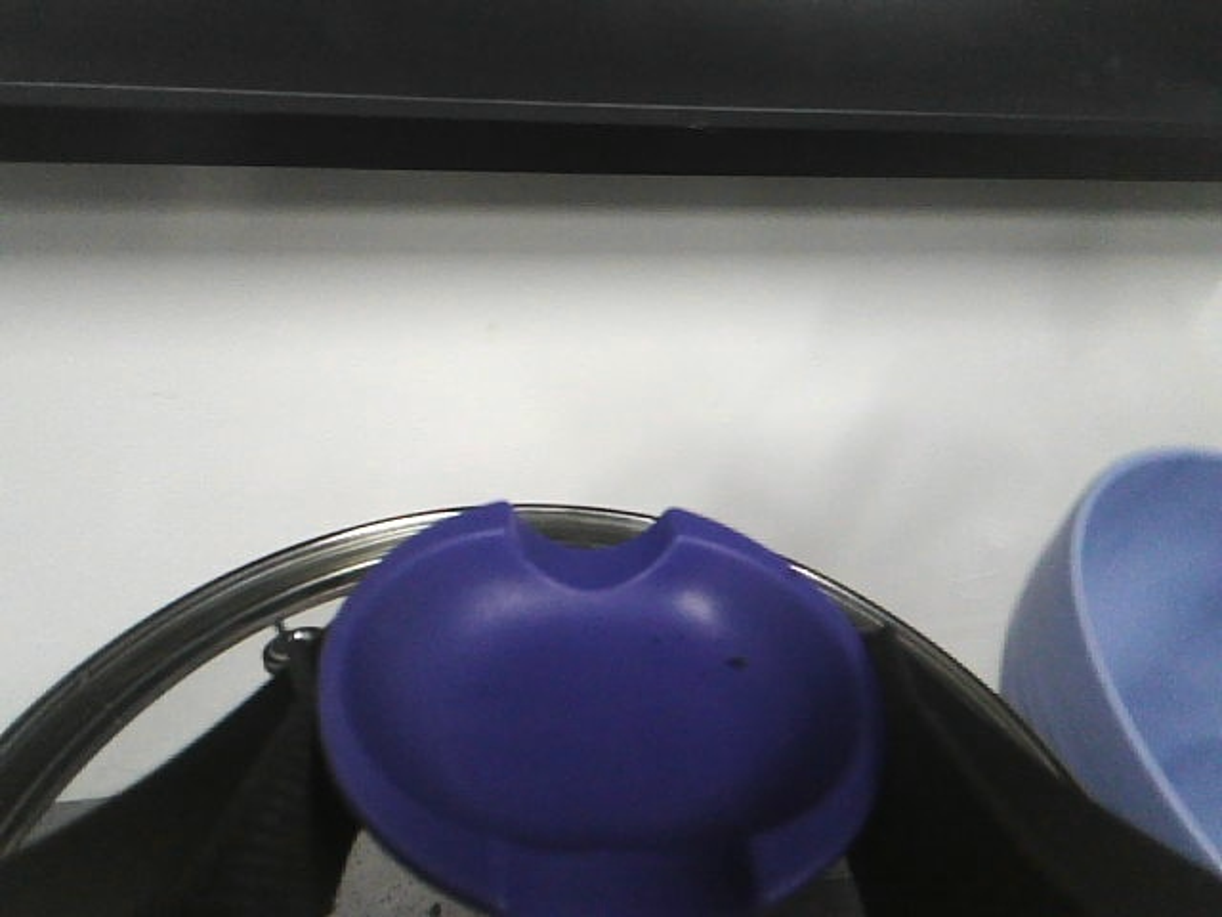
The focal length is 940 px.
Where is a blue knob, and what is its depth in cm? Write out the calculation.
Location: (634, 726)
Edge pixels: (321, 709), (879, 709)
Size in pixels = 879 - 321 = 558 px
True size ~ 6.0 cm
Depth = focal length * true size / size in pixels = 940 * 6.0 / 558 = 10.1 cm
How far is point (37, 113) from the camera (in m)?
0.267
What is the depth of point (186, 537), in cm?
39.9
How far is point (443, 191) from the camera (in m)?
0.367
